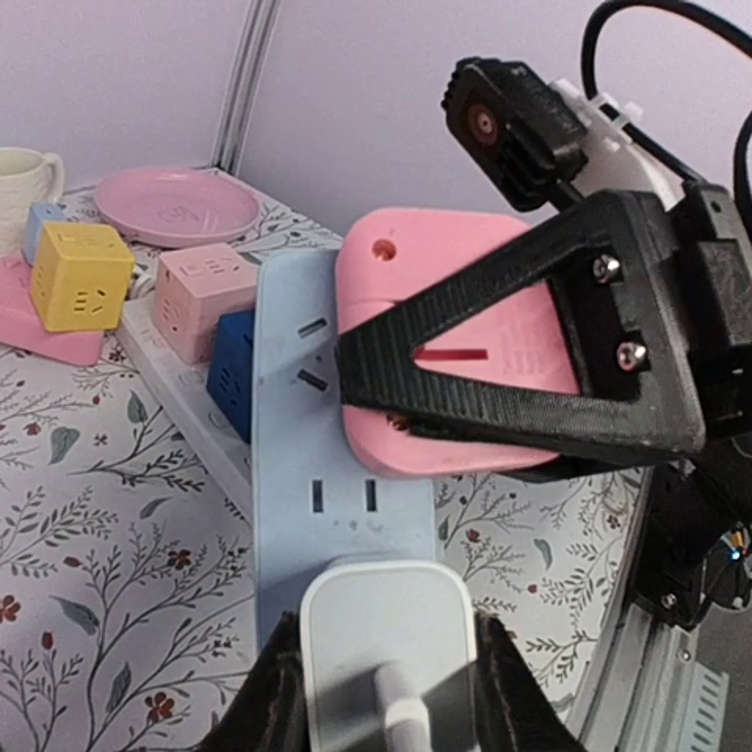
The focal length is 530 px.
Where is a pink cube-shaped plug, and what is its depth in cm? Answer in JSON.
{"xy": [204, 282], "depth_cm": 33.5}
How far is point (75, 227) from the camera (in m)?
0.332
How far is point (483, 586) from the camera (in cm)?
33.0
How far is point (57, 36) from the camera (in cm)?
44.1
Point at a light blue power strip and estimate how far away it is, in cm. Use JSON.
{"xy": [323, 509], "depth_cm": 12.1}
